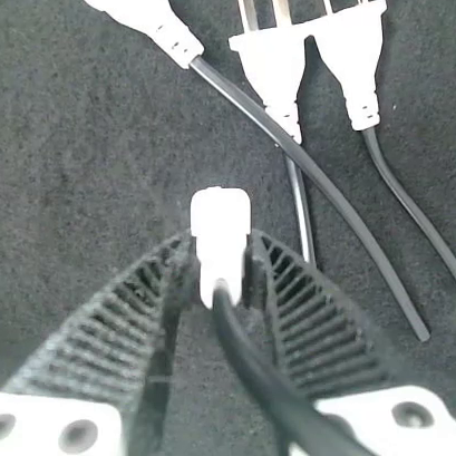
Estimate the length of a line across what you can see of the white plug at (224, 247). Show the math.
True span ≈ 1.3 cm
Edge pixels: (195, 247), (246, 247)
Span in pixels = 246 - 195 = 51 px
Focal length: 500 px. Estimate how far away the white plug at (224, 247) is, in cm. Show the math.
Depth = focal length × true span / span in pixels = 500 × 1.3 / 51 = 12.7 cm
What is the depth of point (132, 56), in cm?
17.1
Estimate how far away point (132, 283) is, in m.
0.109
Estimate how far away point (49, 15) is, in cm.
17.1
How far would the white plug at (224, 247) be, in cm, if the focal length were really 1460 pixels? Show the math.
Depth = focal length × true span / span in pixels = 1460 × 1.3 / 51 = 37.2 cm
